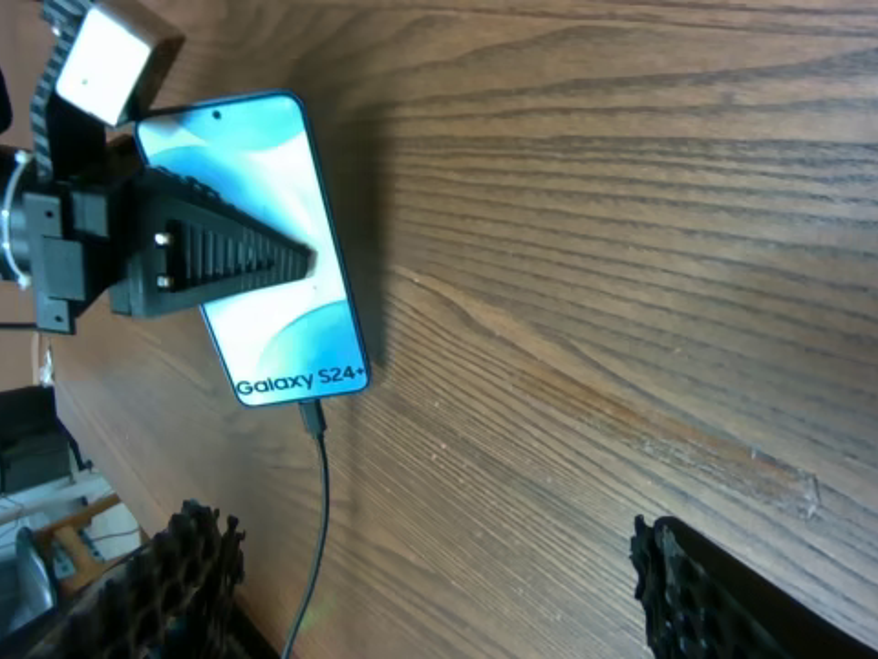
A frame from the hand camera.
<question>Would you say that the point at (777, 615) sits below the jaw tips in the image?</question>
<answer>yes</answer>
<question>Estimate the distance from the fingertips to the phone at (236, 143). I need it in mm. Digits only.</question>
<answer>221</answer>
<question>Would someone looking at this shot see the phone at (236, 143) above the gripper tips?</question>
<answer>yes</answer>
